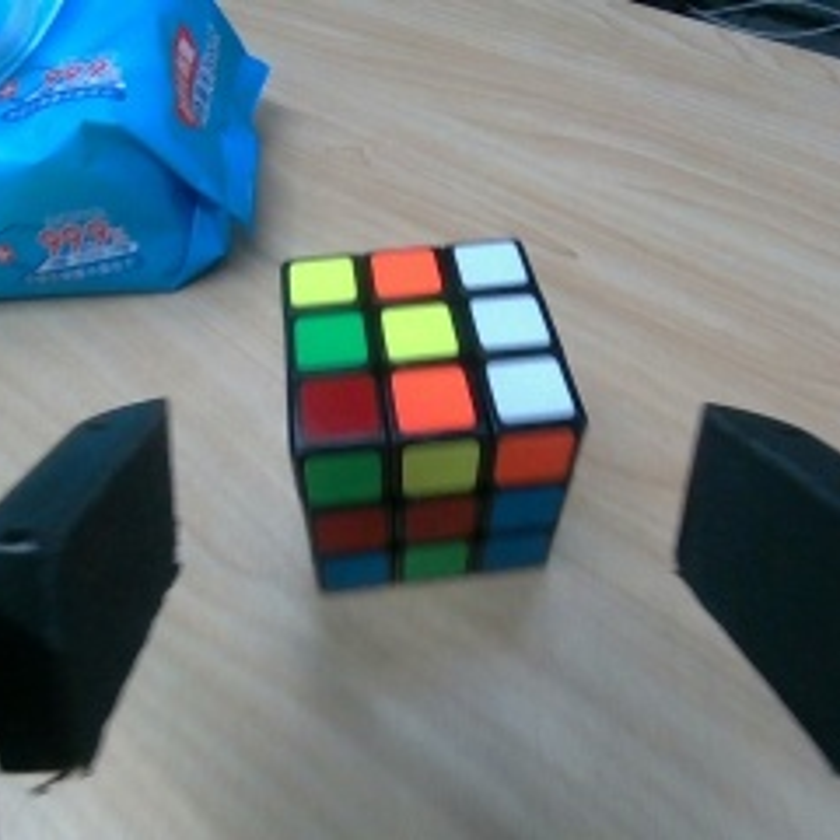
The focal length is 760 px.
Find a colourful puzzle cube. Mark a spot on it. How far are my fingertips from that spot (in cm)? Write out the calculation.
Where the fingertips would meet: at (411, 478), depth ≈ 11.2 cm
Colourful puzzle cube: at (432, 400), depth ≈ 14.2 cm
Ahead = object depth - fingertip depth = 14.2 - 11.2 = 3.0 cm
Right of the fingertips ≈ 0.6 cm
Down from the fingertips ≈ -1.2 cm
Total distance = sqrt(ahead^2 + right^2 + down^2) = sqrt(3.0^2 + 0.6^2 + (-1.2)^2) = 3.3 cm
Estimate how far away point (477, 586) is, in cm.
17.9
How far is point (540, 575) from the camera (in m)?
0.180
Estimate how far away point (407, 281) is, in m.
0.163
